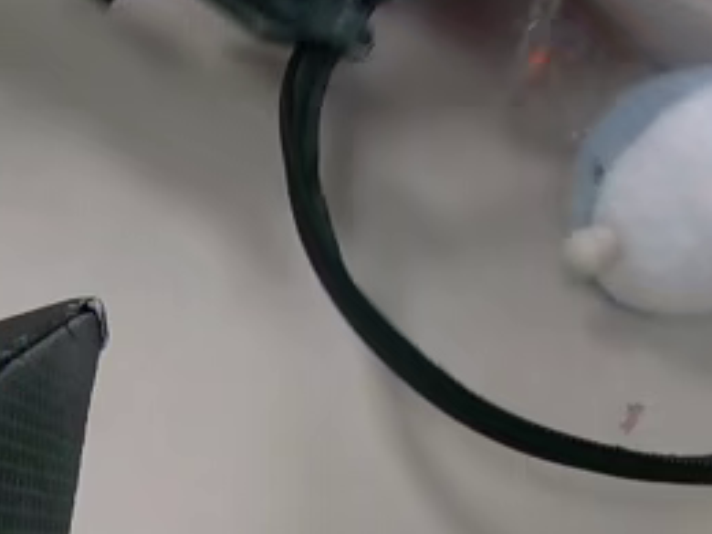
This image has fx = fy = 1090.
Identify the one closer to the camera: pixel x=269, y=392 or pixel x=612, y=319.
pixel x=269, y=392
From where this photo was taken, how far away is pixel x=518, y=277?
34.1 centimetres
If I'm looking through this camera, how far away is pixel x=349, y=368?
30.4 centimetres
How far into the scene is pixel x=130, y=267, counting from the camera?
31.4 centimetres
